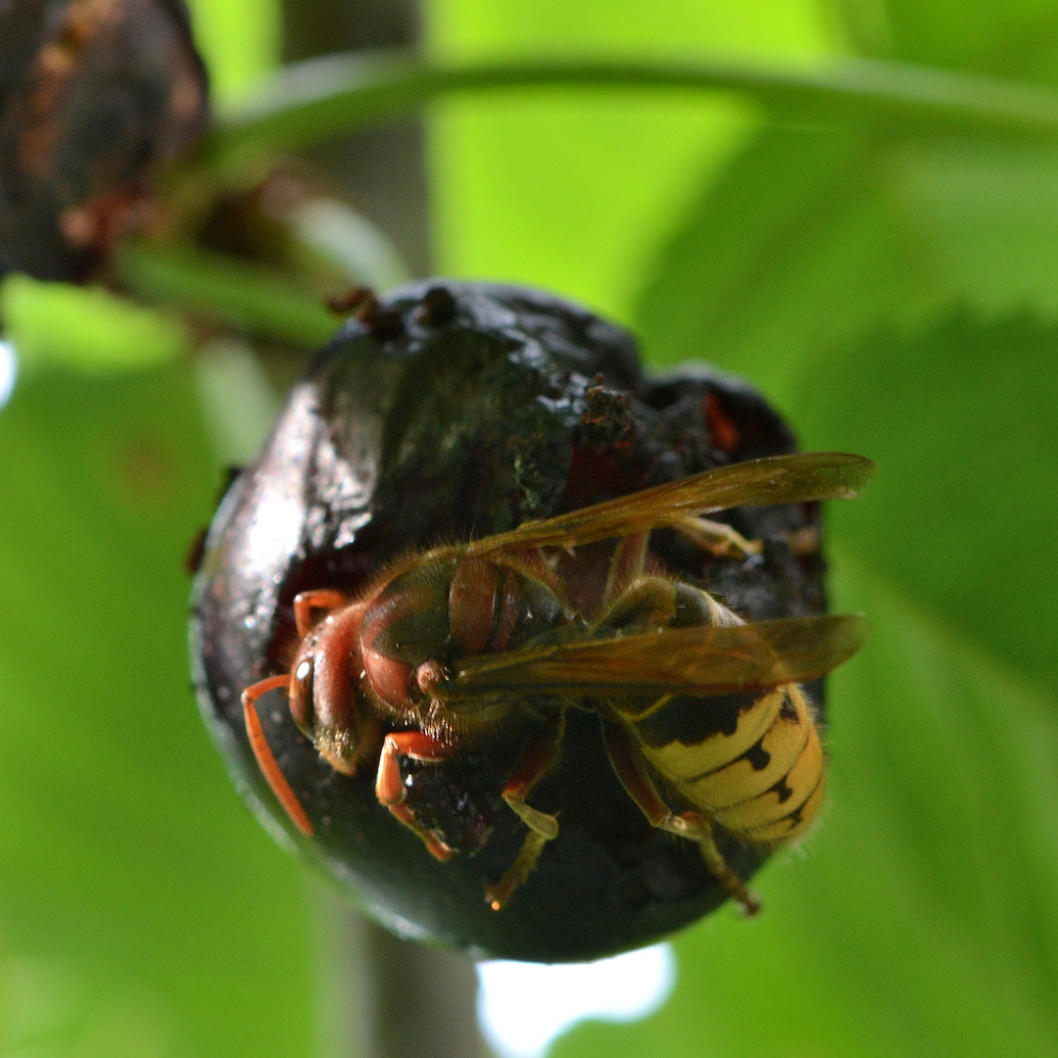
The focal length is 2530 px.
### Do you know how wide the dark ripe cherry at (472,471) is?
~0.023 meters.

